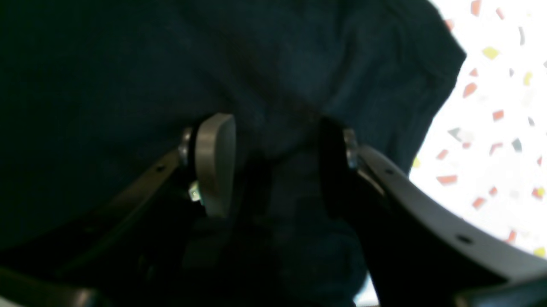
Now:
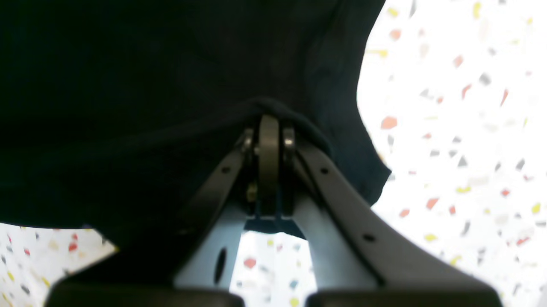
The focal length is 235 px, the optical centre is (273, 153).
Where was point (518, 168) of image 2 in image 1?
out of view
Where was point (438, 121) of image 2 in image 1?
out of view
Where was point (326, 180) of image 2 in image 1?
on the gripper
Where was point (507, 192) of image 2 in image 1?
out of view
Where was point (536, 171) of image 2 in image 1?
out of view
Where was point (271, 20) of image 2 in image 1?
out of view
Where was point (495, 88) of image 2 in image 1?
out of view
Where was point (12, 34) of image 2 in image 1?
out of view
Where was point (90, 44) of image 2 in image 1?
out of view
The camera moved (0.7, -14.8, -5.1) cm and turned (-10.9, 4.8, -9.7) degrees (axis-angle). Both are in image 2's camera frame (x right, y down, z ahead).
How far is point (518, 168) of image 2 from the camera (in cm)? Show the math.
In image 1: out of view, so can't triangulate
Depth by eye ≈ 18.9 cm
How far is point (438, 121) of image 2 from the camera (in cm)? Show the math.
In image 1: out of view, so can't triangulate
Depth by eye ≈ 18.2 cm
